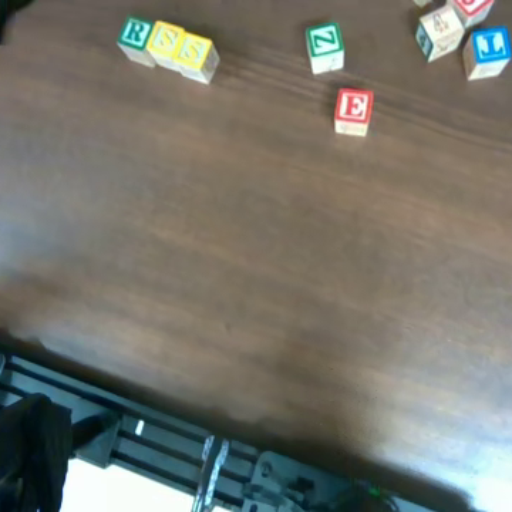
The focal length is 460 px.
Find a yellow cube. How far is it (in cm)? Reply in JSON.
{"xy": [195, 57], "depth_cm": 43.6}
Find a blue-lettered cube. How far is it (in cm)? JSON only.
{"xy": [489, 51], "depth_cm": 40.5}
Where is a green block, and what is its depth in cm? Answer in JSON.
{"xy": [324, 36], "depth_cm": 42.3}
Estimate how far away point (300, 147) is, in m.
0.445
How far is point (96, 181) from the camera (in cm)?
46.4
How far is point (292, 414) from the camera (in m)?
0.419
